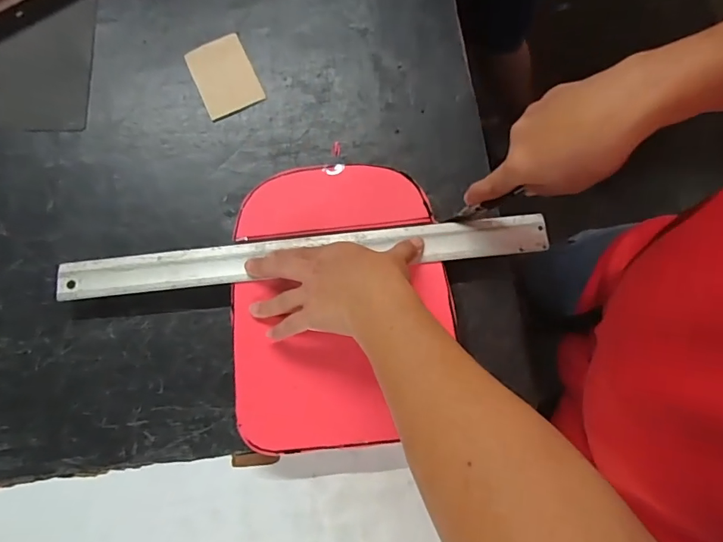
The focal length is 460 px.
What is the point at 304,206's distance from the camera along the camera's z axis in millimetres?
474

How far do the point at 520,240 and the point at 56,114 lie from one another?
53.7cm

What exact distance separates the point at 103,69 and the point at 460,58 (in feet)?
1.394

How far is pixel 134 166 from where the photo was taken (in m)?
0.517

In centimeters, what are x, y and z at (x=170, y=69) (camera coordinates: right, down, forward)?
(-22.5, -23.8, 53.7)

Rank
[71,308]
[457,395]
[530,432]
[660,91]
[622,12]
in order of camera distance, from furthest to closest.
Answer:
[622,12] → [71,308] → [660,91] → [457,395] → [530,432]

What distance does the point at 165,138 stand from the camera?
0.521 m

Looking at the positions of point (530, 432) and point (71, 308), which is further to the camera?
point (71, 308)

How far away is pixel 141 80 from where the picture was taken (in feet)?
1.758

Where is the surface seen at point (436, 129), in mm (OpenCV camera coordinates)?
(85, -162, 520)

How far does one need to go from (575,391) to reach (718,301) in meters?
0.261

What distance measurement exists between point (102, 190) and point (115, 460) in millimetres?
289

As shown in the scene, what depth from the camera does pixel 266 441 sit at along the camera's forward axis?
42.9 cm

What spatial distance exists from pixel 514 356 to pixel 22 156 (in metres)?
0.582

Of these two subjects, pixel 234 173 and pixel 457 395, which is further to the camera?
pixel 234 173

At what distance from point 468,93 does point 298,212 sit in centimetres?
25.0

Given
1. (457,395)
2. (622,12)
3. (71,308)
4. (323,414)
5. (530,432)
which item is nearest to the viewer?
(530,432)

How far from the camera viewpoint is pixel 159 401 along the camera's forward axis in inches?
18.32

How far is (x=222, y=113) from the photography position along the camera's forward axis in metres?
0.521

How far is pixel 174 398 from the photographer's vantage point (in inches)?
18.32

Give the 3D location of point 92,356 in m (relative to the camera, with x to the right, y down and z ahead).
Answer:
(-0.278, 0.089, 0.472)

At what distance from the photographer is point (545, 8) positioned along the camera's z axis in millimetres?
1368
